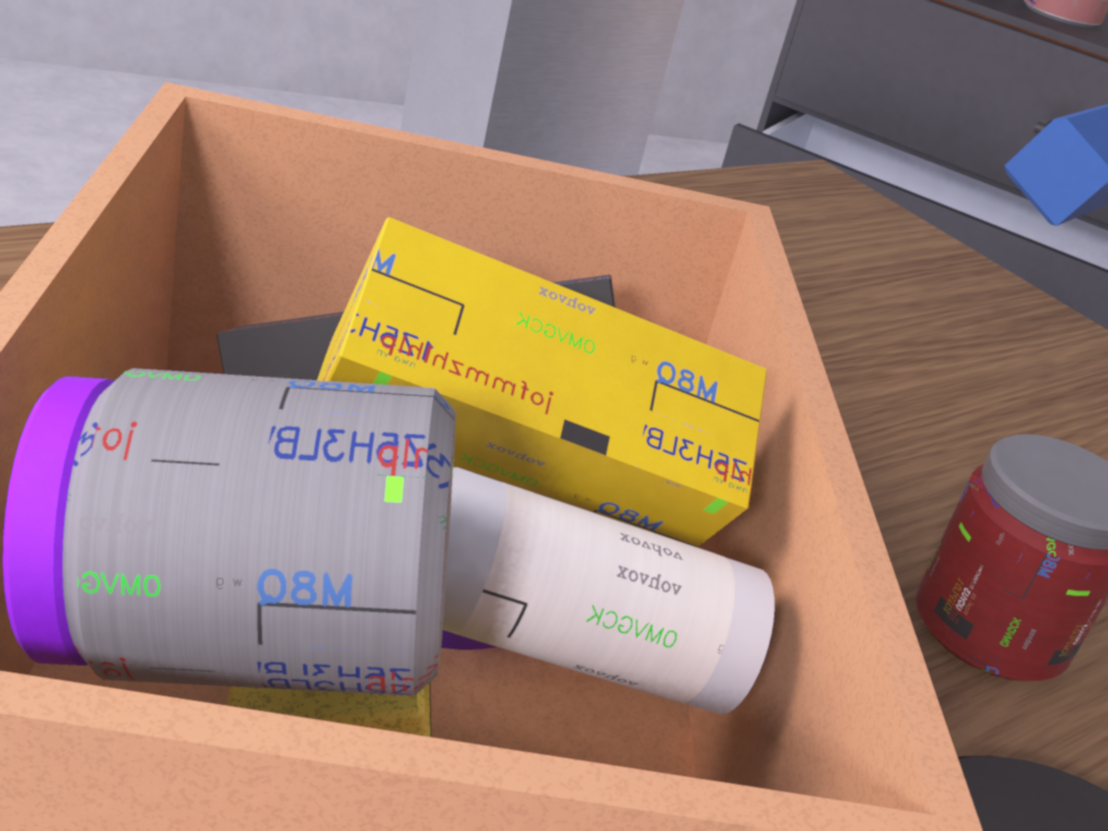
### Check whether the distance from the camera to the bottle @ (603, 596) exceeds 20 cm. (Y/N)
Y

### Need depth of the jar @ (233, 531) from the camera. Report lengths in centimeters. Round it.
33 cm

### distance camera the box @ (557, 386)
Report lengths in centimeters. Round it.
46 cm

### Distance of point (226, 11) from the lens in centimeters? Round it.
287 cm

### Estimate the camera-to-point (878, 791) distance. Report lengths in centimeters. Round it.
36 cm

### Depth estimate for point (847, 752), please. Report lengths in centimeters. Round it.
39 cm

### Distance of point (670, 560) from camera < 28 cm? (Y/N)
N

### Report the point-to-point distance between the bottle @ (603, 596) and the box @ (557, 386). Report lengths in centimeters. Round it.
8 cm

